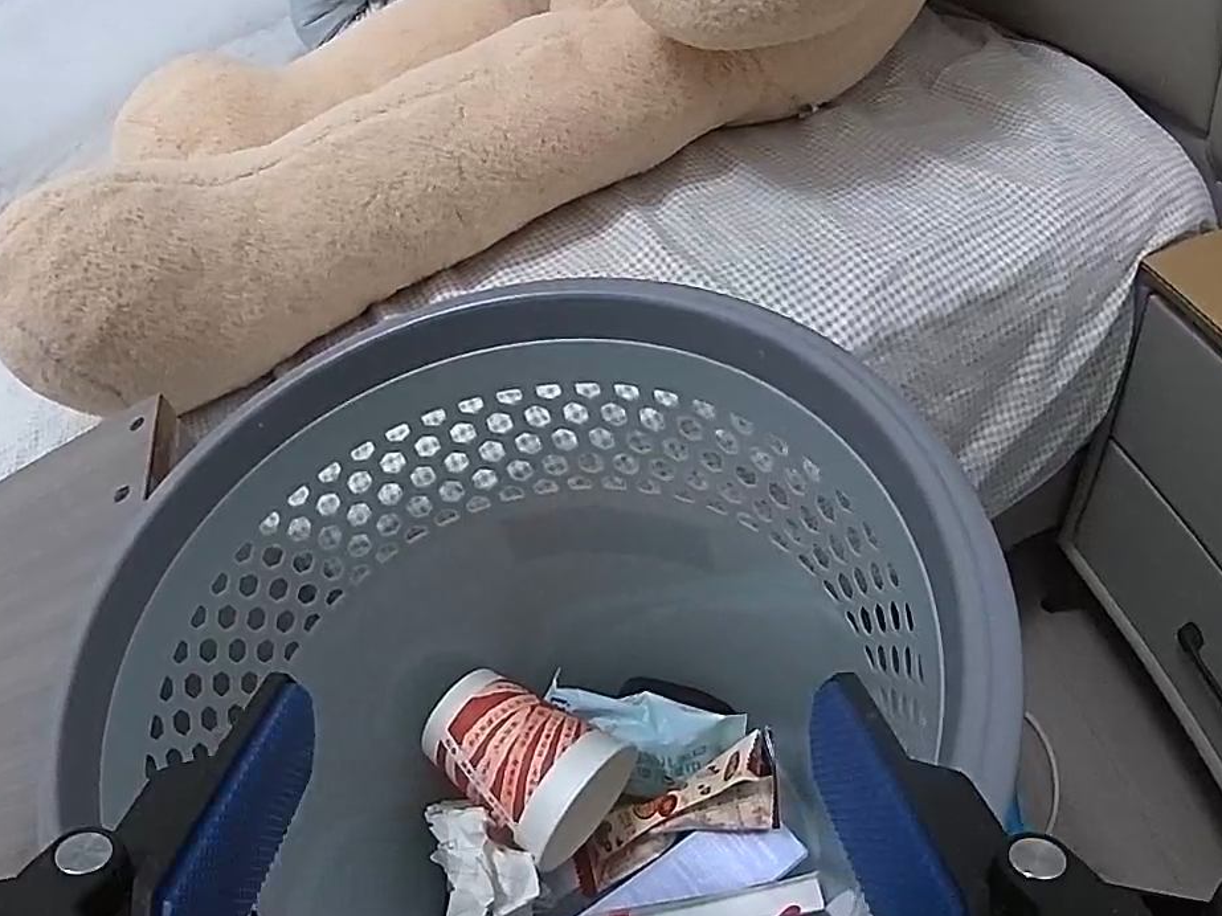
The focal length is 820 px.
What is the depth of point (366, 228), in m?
0.47
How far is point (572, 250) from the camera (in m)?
0.53
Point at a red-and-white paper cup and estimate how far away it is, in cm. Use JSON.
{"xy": [539, 768], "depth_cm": 32.9}
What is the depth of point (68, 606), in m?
0.28
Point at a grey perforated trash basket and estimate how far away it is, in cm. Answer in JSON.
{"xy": [612, 482], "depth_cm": 31.1}
